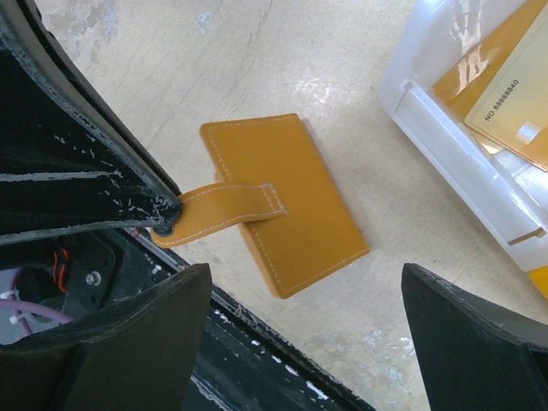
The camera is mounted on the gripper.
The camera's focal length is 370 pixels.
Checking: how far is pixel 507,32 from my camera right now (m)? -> 0.190 meters
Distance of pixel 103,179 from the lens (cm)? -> 14.0 centimeters
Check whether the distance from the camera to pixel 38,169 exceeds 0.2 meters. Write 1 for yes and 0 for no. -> 0
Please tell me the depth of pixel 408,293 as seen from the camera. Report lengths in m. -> 0.134 meters
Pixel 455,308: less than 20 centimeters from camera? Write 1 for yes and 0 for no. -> 1
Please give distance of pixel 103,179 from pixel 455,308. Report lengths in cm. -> 12.3 centimeters
